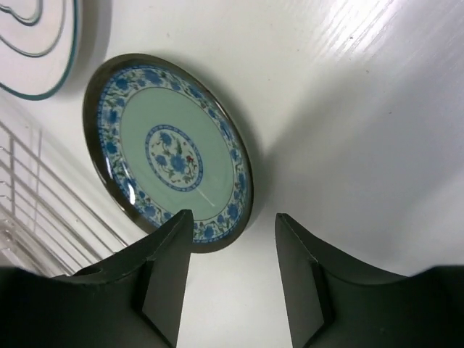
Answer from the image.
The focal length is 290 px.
| fingers to the white plate at pixel (39,29) forward along the gripper's pointing direction | 15.0 cm. |
| end effector tip to the teal plate at pixel (168,152) distance | 8.7 cm. |
| the white plate at pixel (39,29) lateral side relative to the gripper | Left. |
